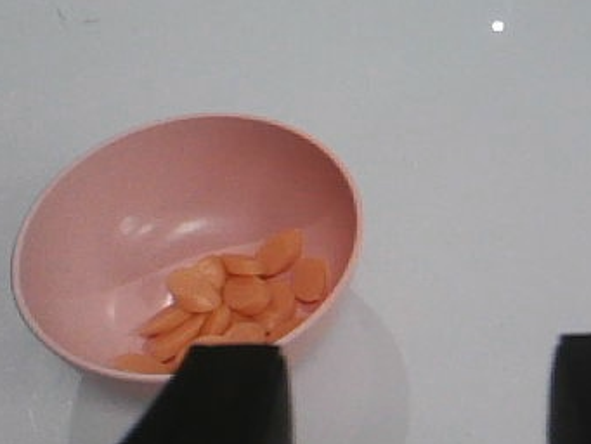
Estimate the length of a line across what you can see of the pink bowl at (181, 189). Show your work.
True size ≈ 13.5 cm
Edge pixels: (12, 284), (358, 206)
Apparent size = sqrt((358 - 12)^2 + (284 - 206)^2) = 355 px
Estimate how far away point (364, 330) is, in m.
0.373
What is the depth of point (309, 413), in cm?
34.5
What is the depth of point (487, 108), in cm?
47.5
